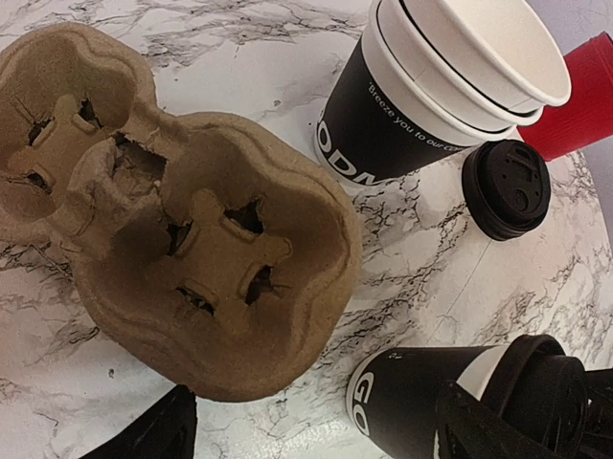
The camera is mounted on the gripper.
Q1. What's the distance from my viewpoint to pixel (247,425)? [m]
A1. approx. 0.163 meters

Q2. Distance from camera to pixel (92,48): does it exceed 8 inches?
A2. no

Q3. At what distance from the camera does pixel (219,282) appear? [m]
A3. approx. 0.154 meters

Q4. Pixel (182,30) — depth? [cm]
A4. approx. 19.7 centimeters

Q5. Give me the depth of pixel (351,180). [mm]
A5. approx. 203 millimeters

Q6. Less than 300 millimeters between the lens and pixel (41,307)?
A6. yes

